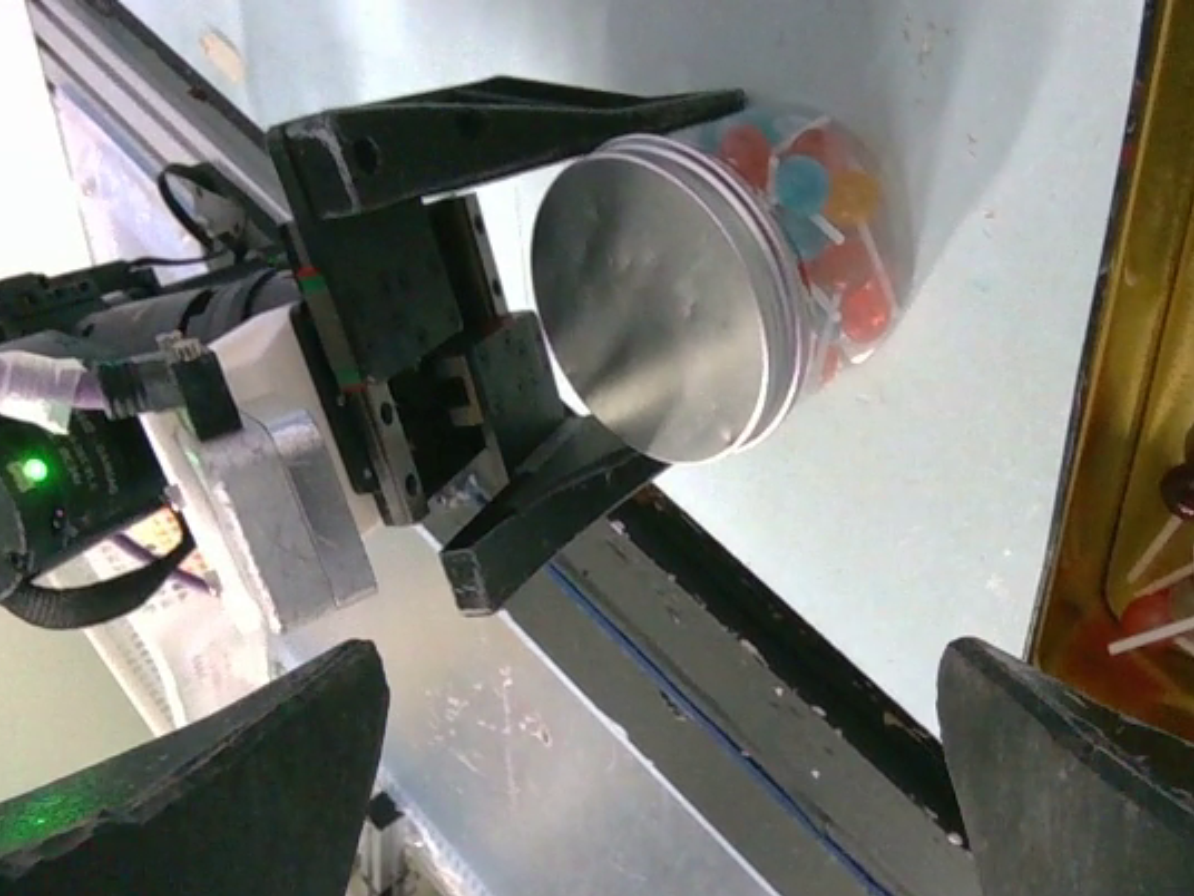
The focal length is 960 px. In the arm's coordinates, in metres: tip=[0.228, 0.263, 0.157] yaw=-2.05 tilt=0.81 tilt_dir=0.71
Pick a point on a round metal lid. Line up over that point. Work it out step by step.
Round metal lid: pixel (644, 284)
Spot straight below the gripper: (1086, 355)
Error right in the image ~ -0.085 m
Error up in the image ~ 0.016 m
Image right, in the arm's axes = (cos(yaw), sin(yaw)) = (cos(-2.05), sin(-2.05)) = (-0.461, -0.887)
Image up, in the arm's axes = (-sin(yaw), cos(yaw)) = (0.887, -0.461)
Move = error right * image right + error up * image up = -0.085 * (-0.461, -0.887) + 0.016 * (0.887, -0.461) = (0.053, 0.068) m
Goal = tip + move = (0.228, 0.263) + (0.053, 0.068) = (0.281, 0.331) m
Distance to move = sqrt(0.053**2 + 0.068**2) = 0.086 m
Already lined up (within 0.02 m)? 0.086 >= 0.02, so no
